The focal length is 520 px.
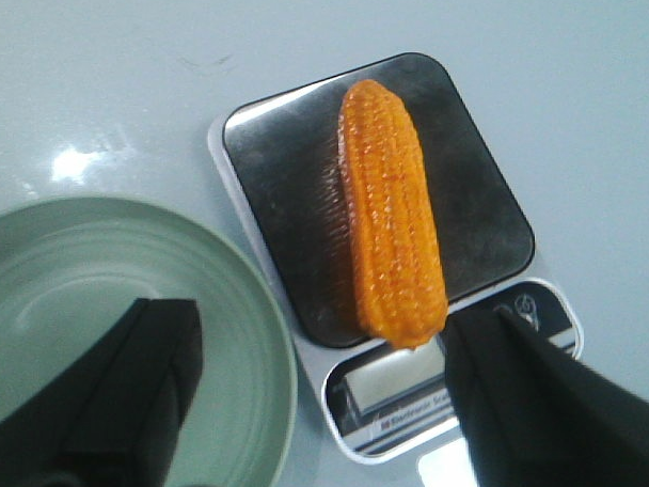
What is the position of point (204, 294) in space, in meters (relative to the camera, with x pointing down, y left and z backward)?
(0.027, 0.064, -0.282)

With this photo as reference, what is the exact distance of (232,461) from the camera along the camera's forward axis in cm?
26.4

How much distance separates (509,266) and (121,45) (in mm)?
263

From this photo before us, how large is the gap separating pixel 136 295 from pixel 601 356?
0.27 metres

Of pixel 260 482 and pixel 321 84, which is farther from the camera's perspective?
pixel 321 84

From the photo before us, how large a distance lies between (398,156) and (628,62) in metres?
0.23

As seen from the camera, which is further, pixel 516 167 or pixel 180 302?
pixel 516 167

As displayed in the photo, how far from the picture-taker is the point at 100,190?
297mm

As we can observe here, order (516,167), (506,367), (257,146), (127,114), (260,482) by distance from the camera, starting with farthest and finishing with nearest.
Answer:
(516,167) → (127,114) → (257,146) → (260,482) → (506,367)

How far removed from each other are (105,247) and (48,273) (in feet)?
0.10

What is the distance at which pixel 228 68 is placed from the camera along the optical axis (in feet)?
1.06

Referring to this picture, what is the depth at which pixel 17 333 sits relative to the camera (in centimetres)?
26.8

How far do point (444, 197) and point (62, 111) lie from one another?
225 millimetres

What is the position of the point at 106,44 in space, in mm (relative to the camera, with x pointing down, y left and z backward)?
(-122, 134, -320)

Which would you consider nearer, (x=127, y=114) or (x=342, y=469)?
(x=342, y=469)

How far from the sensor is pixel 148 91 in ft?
1.03

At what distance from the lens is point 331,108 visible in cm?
28.4

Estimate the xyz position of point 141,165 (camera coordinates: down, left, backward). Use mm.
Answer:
(-45, 106, -303)

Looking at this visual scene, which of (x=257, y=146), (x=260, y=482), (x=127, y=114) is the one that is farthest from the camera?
(x=127, y=114)

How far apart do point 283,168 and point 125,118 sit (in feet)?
0.36

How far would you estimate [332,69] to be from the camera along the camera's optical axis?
33.3 cm

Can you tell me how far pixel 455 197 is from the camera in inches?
11.07

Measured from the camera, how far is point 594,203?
33.3cm
